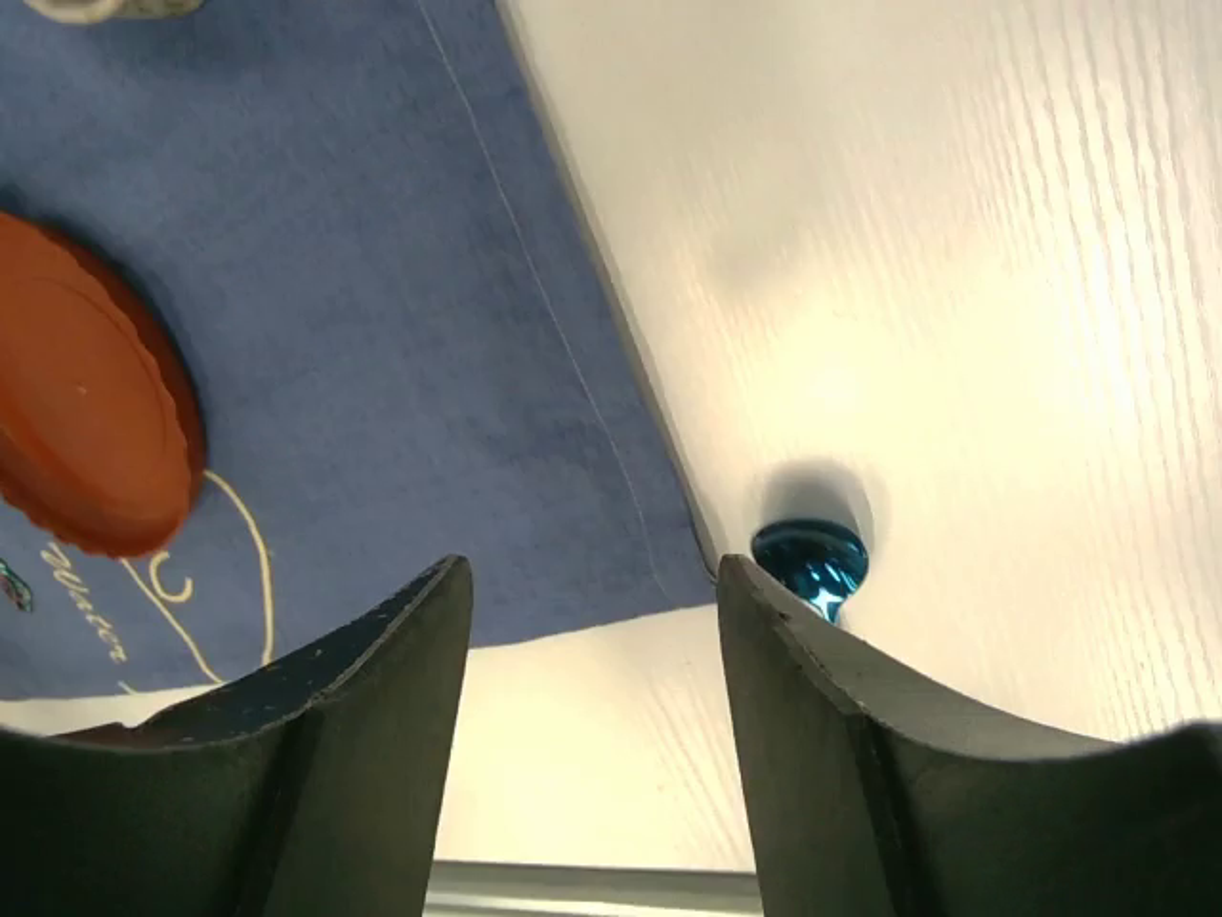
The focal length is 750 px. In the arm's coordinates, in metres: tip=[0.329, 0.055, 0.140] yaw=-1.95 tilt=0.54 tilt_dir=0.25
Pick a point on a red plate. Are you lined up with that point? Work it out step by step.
Red plate: at (100, 415)
Spot straight below the gripper: (719, 374)
Offset right in the picture ≈ -0.305 m
Offset up in the picture ≈ -0.057 m
Picture right, in the arm's axes = (cos(yaw), sin(yaw)) = (cos(-1.95), sin(-1.95)) = (-0.370, -0.929)
Picture up, in the arm's axes = (-sin(yaw), cos(yaw)) = (0.929, -0.370)
Move = offset right * picture right + offset up * picture up = -0.305 * (-0.370, -0.929) + (-0.057) * (0.929, -0.370) = (0.060, 0.304) m
Goal = tip + move = (0.329, 0.055) + (0.060, 0.304) = (0.389, 0.359) m
Length of the move = sqrt(0.060^2 + 0.304^2) = 0.310 m
Lined up (within 0.02 m)? 0.310 >= 0.02, so no
